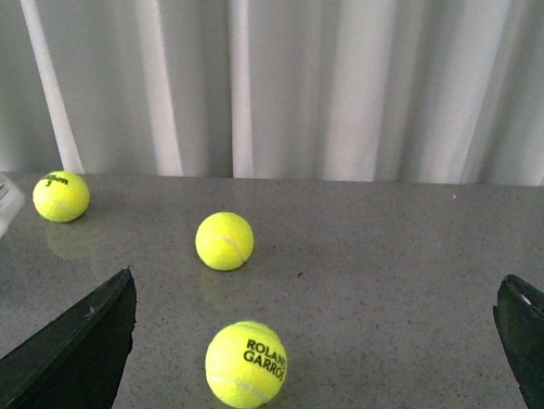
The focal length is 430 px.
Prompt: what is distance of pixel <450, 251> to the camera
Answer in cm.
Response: approx. 55.8 centimetres

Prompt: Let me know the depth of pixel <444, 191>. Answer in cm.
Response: approx. 68.6 centimetres

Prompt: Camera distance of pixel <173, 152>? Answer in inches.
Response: approx. 27.1 inches

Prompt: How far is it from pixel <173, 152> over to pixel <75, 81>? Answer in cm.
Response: approx. 17.7 centimetres

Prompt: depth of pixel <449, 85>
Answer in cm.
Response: approx. 64.8 centimetres

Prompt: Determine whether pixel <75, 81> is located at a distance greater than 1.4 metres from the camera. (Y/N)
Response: N

